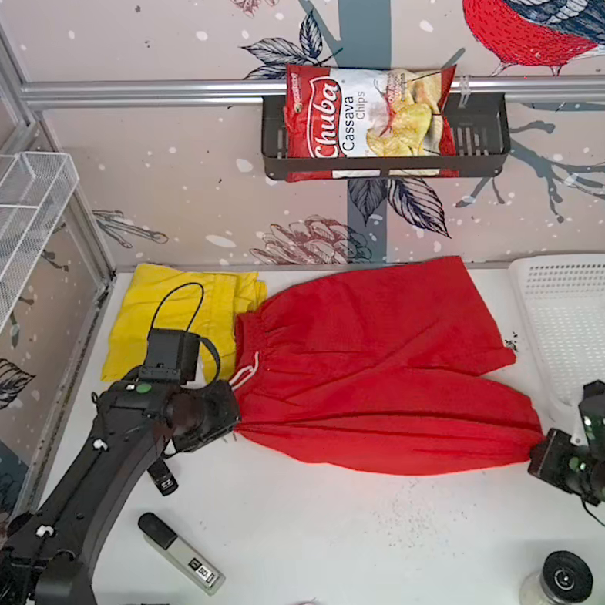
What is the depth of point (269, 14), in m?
0.896
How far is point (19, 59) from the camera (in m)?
0.932
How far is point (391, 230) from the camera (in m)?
1.236
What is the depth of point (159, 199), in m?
1.163
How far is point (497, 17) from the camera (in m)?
0.914
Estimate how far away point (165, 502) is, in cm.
90.6
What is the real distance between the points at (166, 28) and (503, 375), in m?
0.841
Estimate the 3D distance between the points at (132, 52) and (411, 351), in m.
0.716
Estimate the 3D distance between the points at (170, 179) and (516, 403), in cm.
77.0
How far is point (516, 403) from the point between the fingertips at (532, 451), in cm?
13.7
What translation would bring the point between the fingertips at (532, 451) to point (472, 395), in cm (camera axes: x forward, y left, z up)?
11.5, 6.0, 6.3
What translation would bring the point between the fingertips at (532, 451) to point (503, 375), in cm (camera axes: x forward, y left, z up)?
24.6, -2.8, 8.2
